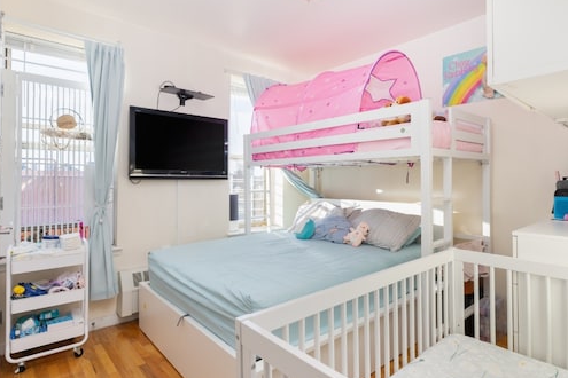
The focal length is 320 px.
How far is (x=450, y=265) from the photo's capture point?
1.70 metres

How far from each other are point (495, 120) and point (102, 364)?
3325 millimetres

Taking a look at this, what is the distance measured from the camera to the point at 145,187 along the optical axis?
9.26 feet

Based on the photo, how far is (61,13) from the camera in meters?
2.39

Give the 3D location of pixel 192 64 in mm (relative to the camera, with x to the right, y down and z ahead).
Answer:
(-893, -1213, 3054)

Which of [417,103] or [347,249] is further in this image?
[347,249]

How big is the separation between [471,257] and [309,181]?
8.12 feet

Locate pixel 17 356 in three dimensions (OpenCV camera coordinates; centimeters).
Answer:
(-178, 112, 215)

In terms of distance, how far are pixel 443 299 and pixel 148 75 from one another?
9.27 ft

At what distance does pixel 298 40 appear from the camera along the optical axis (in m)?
3.00

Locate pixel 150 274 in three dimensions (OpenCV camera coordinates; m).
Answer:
(-0.99, 0.63, 2.40)

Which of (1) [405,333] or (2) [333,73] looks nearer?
(1) [405,333]

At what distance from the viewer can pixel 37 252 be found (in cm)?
205

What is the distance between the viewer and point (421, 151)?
1806mm

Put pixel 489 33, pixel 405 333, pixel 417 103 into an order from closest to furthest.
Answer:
pixel 489 33 → pixel 405 333 → pixel 417 103

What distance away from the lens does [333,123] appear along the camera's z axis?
87.3 inches

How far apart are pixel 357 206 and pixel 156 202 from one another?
1928 millimetres

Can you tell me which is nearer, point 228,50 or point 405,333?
point 405,333

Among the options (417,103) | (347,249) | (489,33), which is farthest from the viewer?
(347,249)

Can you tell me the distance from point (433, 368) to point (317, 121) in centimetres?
161

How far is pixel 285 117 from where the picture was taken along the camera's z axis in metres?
2.82

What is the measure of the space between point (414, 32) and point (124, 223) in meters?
3.05

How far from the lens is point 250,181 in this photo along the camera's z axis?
3.38 metres
